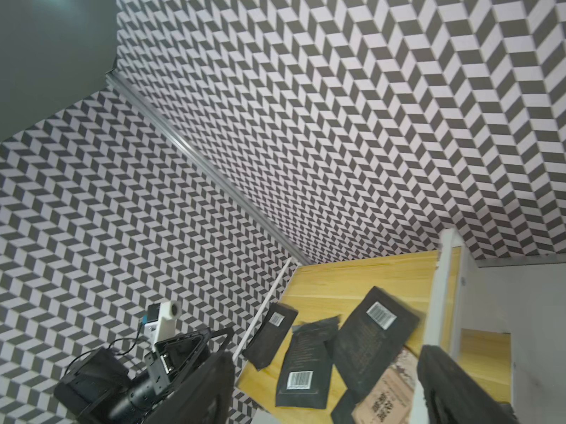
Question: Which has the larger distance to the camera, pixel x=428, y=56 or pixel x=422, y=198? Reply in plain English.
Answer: Pixel x=422, y=198, I'd say.

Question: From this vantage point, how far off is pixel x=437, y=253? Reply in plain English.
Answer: I'd say 0.218 m.

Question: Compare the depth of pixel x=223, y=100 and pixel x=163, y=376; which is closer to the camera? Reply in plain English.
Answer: Should be pixel x=163, y=376.

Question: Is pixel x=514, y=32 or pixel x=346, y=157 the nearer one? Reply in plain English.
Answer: It's pixel x=514, y=32.

